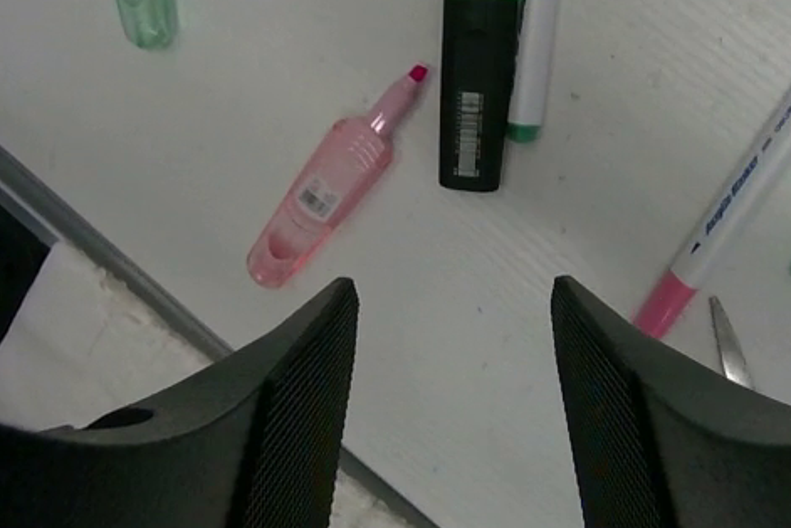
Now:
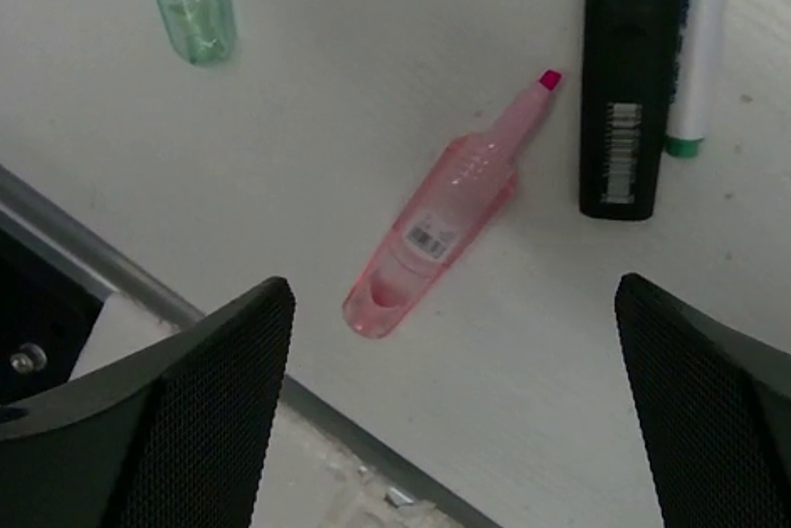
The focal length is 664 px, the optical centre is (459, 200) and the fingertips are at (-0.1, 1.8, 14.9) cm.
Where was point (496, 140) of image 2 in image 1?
[374, 122]
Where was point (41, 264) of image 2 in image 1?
[2, 212]
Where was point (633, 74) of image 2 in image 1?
[477, 69]
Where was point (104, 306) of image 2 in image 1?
[51, 252]
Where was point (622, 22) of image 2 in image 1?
[470, 27]
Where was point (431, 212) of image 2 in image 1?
[318, 178]
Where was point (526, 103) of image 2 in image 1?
[398, 92]
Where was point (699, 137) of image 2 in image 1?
[534, 124]
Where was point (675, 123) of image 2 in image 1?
[514, 112]
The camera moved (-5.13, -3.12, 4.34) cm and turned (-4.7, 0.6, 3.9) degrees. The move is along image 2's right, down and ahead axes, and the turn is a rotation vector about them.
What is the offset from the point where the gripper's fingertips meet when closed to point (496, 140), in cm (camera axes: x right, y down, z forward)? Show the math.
In image 1: (374, 122)
Lens distortion: small
Corrected for the turn = (374, 122) rotated by (4.7, -0.6, -3.9) degrees = (359, 72)
Disparity in x = 359 - 496 = -137 px
Pixels from centre = 359 - 459 = -100 px
Depth = (focal length · move right - pixels from centre · move ahead) / disparity = (664 · (-5.13) - (-100) · 4.34) / (-137) = (-3406.32 - (-434)) / (-137) = -2972.32 / (-137) = 21.7 cm
Right of the camera = (x - centre x) · depth / focal length = (496 - 459) · 21.7 / 664 = 1.2 cm
Down from the camera = (y - centre y) · depth / focal length = (140 - 200) · 21.7 / 664 = -2.0 cm
From the fingertips = (right, down, depth) - fingertips = (1.2, -2.0, 21.7) - (-0.1, 1.8, 14.9) = (1.3, -3.8, 6.8) cm
Between the fingers? no
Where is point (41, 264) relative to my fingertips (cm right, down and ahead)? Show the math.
In image 1: (2, 212)
Lens distortion: small
Corrected for the turn = (2, 212) rotated by (4.7, -0.6, -3.9) degrees = (-8, 189)
Disparity in y = 189 - 264 = -75 px
Pixels from centre = 189 - 200 = -11 px
Depth = (focal length · move down - pixels from centre · move ahead) / disparity = (664 · (-3.12) - (-11) · 4.34) / (-75) = (-2071.68 - (-47.74)) / (-75) = -2023.94 / (-75) = 27.0 cm
Right of the camera ≈ -17.3 cm
Down from the camera ≈ 2.6 cm
From the fingertips = (right, down, depth) - fingertips = (-17.3, 2.6, 27.0) - (-0.1, 1.8, 14.9) = (-17.2, 0.8, 12.1) cm
Between the fingers? no
